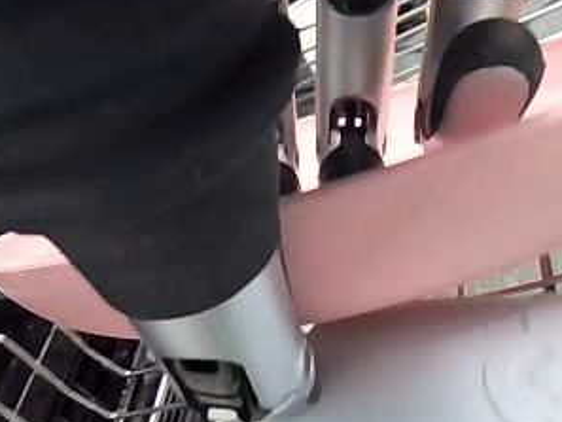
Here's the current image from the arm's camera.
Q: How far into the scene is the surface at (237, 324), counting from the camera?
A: Approx. 7.5 cm.
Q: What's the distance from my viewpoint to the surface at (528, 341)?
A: Approx. 9.5 cm.
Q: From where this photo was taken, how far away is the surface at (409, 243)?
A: Approx. 8.5 cm.
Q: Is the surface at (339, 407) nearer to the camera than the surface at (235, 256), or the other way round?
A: The surface at (235, 256).
